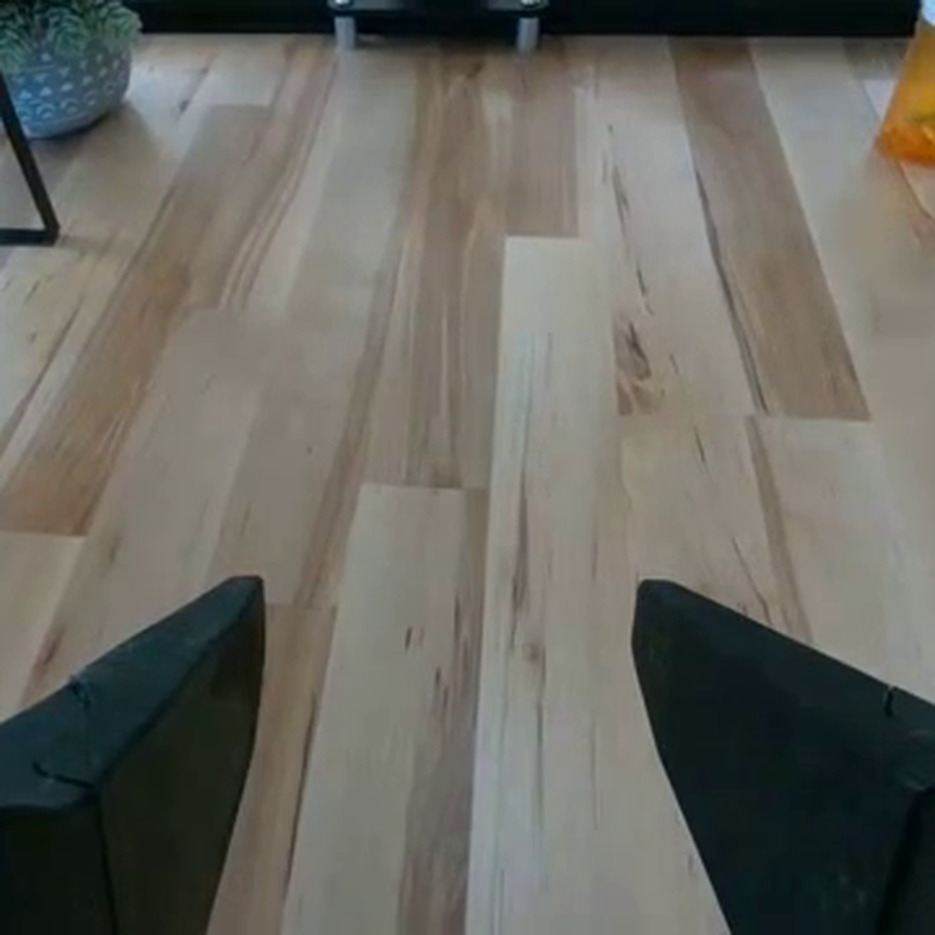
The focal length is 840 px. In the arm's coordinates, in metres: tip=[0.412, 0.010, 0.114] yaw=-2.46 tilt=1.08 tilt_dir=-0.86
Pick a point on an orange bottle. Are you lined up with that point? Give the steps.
Orange bottle: pixel (931, 99)
Spot straight below the gripper: (462, 905)
Gap right in the picture ≈ 0.235 m
Gap up in the picture ≈ 0.324 m
Picture right, in the arm's axes = (cos(yaw), sin(yaw)) = (cos(-2.46), sin(-2.46)) = (-0.777, -0.630)
Picture up, in the arm's axes = (-sin(yaw), cos(yaw)) = (0.630, -0.777)
Move = gap right × picture right + gap up × picture up = 0.235 × (-0.777, -0.630) + 0.324 × (0.630, -0.777) = (0.022, -0.400) m
New position = tip + move = (0.412, 0.010) + (0.022, -0.400) = (0.434, -0.390) m
Length of the move = √(0.022² + (-0.400)²) = 0.401 m
Lined up (within 0.02 m)? 0.401 ≥ 0.02, so no
